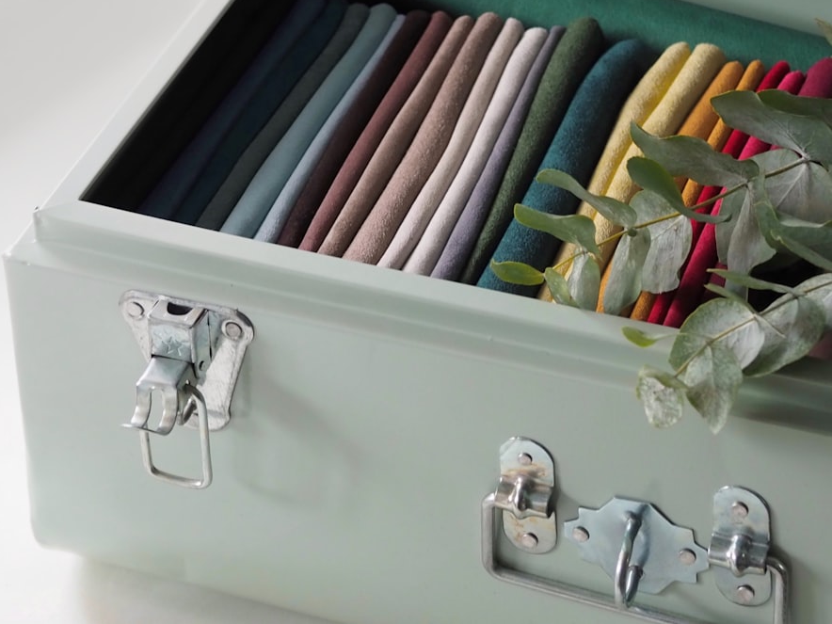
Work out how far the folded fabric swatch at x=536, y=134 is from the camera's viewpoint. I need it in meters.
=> Roughly 1.007 m from the viewpoint.
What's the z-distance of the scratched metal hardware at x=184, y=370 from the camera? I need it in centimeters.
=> Close to 89.5 cm.
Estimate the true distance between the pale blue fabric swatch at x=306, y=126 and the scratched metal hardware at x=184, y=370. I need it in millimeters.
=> Around 176 mm, point to point.
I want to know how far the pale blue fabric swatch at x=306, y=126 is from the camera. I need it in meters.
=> About 1.027 m.
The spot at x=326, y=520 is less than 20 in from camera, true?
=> No
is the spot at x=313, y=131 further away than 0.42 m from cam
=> Yes
